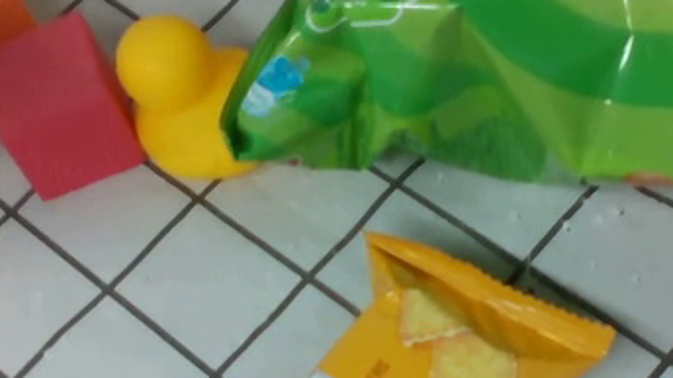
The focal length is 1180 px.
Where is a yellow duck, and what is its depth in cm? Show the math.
Location: (179, 79)
Edge pixels: (179, 19), (188, 177)
Apparent span = √((188 − 179)² + (177 − 19)²) = 158 px
True span ≈ 4.6 cm
Depth = focal length × true span / apparent span = 1180 × 4.6 / 158 = 34.4 cm
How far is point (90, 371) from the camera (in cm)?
33.8
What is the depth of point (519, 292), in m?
0.303
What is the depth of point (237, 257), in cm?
34.7
